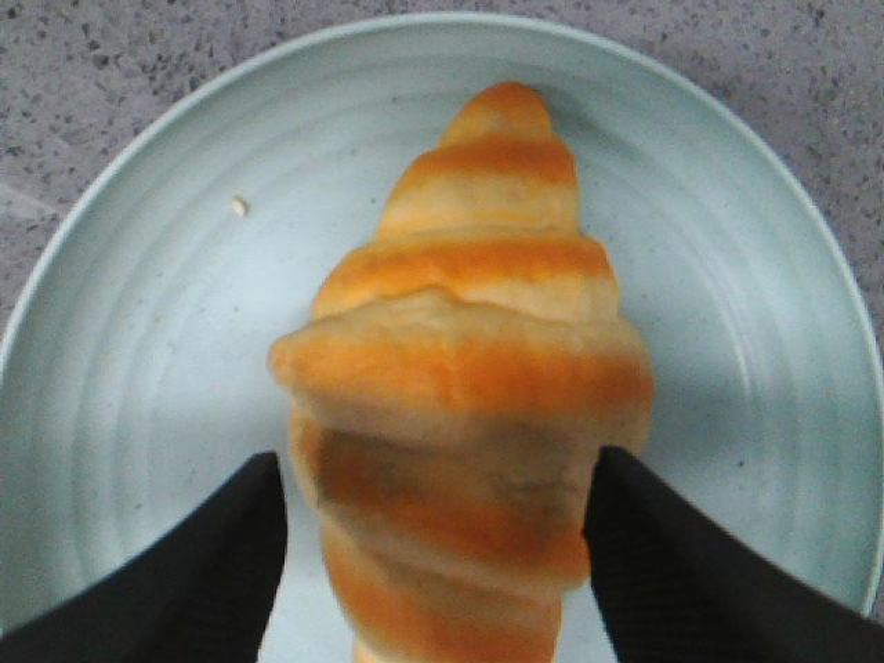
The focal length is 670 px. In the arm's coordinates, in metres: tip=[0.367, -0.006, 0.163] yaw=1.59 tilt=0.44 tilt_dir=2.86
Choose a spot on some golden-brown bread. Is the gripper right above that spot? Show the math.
Golden-brown bread: pixel (464, 366)
Where the gripper would land: (443, 489)
Gap right in the image ≈ 0.004 m
Gap up in the image ≈ 0.023 m
Image right, in the arm's axes = (cos(yaw), sin(yaw)) = (cos(1.59), sin(1.59)) = (-0.019, 1.000)
Image up, in the arm's axes = (-sin(yaw), cos(yaw)) = (-1.000, -0.019)
Move = gap right × image right + gap up × image up = 0.004 × (-0.019, 1.000) + 0.023 × (-1.000, -0.019) = (-0.023, 0.004) m
Target = tip + move = (0.367, -0.006) + (-0.023, 0.004) = (0.344, -0.002) m
Length of the move = √((-0.023)² + 0.004²) = 0.023 m
Lined up (within 0.02 m)? 0.023 ≥ 0.02, so no
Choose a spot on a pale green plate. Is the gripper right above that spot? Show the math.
Pale green plate: pixel (140, 394)
Where the gripper would land: (443, 489)
Gap right in the image ≈ -0.065 m
Gap up in the image ≈ 0.018 m
Image right, in the arm's axes = (cos(yaw), sin(yaw)) = (cos(1.59), sin(1.59)) = (-0.019, 1.000)
Image up, in the arm's axes = (-sin(yaw), cos(yaw)) = (-1.000, -0.019)
Move = gap right × image right + gap up × image up = -0.065 × (-0.019, 1.000) + 0.018 × (-1.000, -0.019) = (-0.017, -0.065) m
Target = tip + move = (0.367, -0.006) + (-0.017, -0.065) = (0.350, -0.071) m
Length of the move = √((-0.017)² + (-0.065)²) = 0.067 m
Lined up (within 0.02 m)? 0.067 ≥ 0.02, so no
